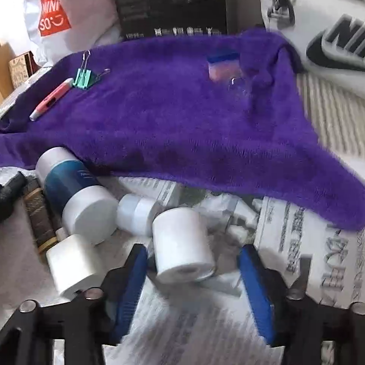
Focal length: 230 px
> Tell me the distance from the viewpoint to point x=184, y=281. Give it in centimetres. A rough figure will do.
11 centimetres
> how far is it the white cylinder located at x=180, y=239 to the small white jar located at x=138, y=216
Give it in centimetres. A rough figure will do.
3 centimetres
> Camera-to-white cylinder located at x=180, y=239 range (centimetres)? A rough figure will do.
11 centimetres
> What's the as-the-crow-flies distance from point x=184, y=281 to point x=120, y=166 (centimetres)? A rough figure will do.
9 centimetres
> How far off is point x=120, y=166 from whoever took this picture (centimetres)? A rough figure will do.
16 centimetres
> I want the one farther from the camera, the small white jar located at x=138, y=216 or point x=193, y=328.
The small white jar located at x=138, y=216
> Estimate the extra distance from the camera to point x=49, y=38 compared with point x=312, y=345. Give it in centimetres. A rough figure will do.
29 centimetres
